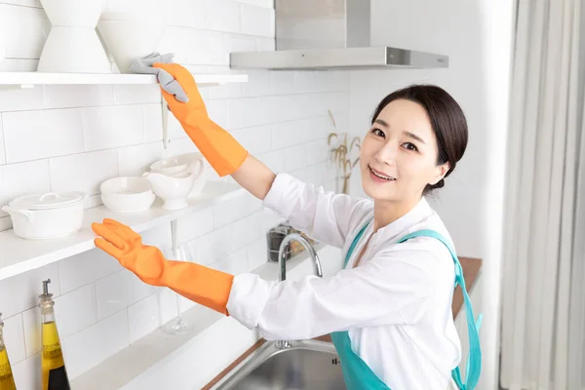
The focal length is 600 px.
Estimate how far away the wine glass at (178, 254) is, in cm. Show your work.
Edges: (177, 219), (176, 334)
Physical size ≈ 31.0 cm
Apparent size = √((177 - 176)² + (334 - 219)²) = 115 px
Depth = focal length · physical size / apparent size = 600 · 31.0 / 115 = 161.7 cm
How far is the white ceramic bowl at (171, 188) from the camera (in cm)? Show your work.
Edges: (142, 176), (194, 176)
Physical size ≈ 11.8 cm
Apparent size = 194 - 142 = 52 px
Depth = focal length · physical size / apparent size = 600 · 11.8 / 52 = 136.2 cm
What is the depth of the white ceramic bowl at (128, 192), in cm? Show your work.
Edges: (100, 195), (155, 195)
Physical size ≈ 12.3 cm
Apparent size = 155 - 100 = 55 px
Depth = focal length · physical size / apparent size = 600 · 12.3 / 55 = 134.2 cm
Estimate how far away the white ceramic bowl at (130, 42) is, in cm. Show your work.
Edges: (97, 30), (164, 30)
Physical size ≈ 14.1 cm
Apparent size = 164 - 97 = 67 px
Depth = focal length · physical size / apparent size = 600 · 14.1 / 67 = 126.3 cm
